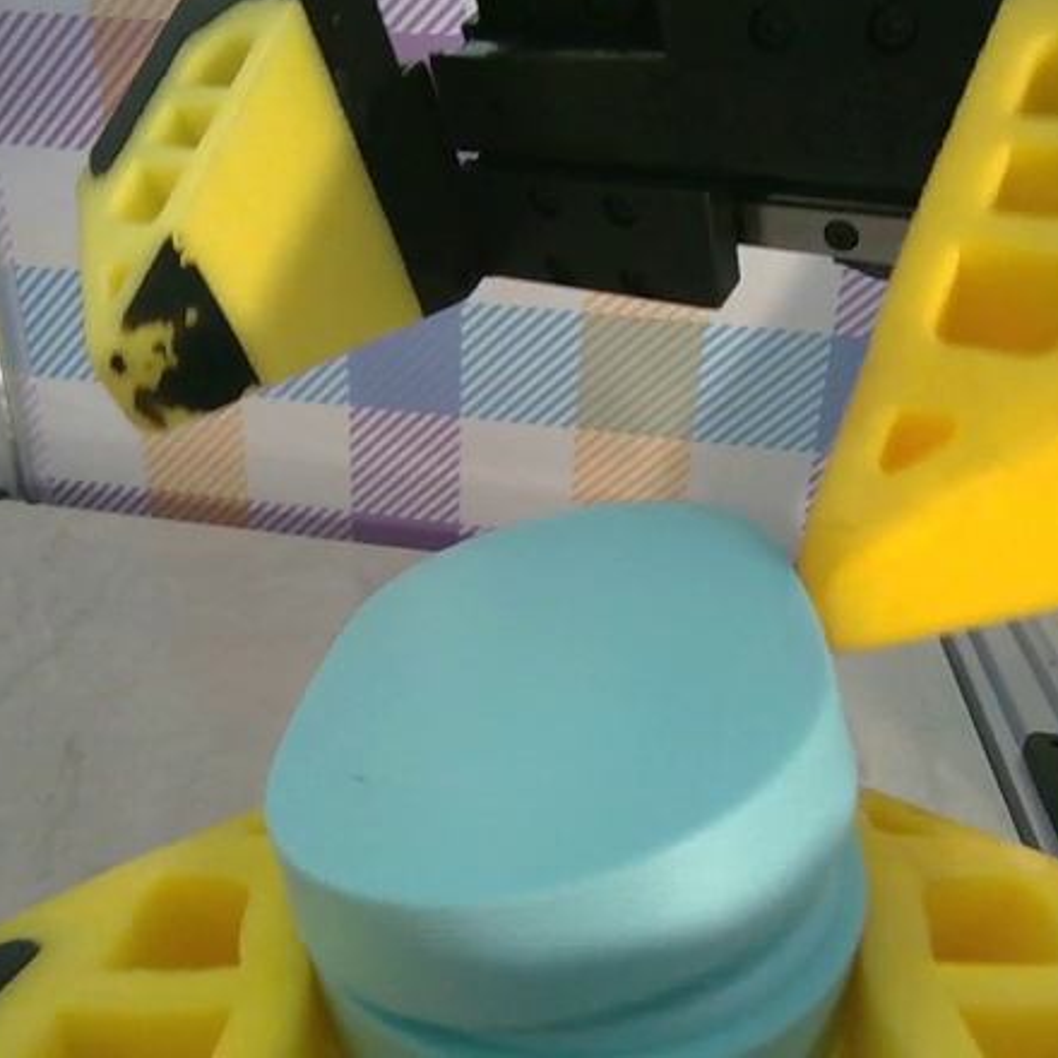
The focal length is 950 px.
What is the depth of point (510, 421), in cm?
71.2
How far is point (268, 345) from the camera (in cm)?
14.1
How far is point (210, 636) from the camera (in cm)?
55.6
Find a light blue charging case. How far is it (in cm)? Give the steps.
Position in the image: (563, 780)
Endpoints: (267, 803), (855, 770)
Size in pixels = √((855 − 267)² + (803 − 770)²) = 589 px
True size ≈ 3.9 cm
Depth = focal length × true size / size in pixels = 950 × 3.9 / 589 = 6.3 cm
